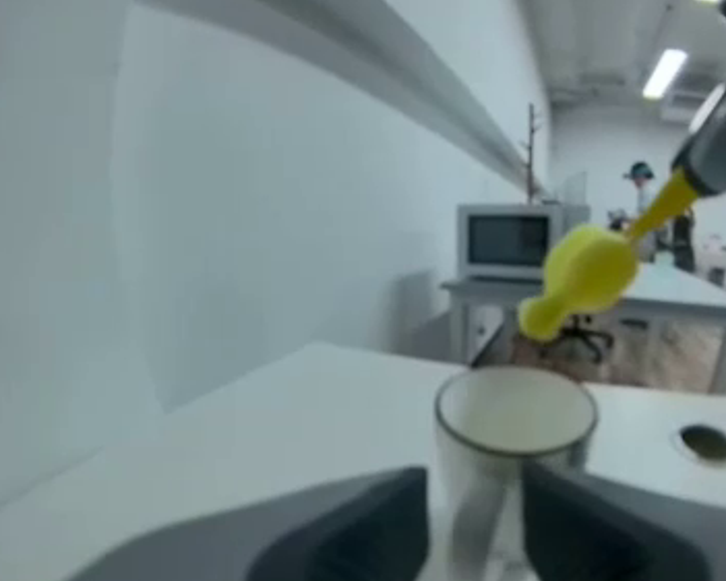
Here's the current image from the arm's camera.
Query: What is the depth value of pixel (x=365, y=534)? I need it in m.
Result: 0.065 m
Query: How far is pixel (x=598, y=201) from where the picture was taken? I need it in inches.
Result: 157.7 in
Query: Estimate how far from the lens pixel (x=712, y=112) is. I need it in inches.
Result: 2.3 in
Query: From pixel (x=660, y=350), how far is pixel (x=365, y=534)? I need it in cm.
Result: 302.5 cm
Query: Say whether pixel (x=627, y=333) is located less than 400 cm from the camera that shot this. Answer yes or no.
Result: Yes
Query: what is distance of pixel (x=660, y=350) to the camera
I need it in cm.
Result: 178.1 cm
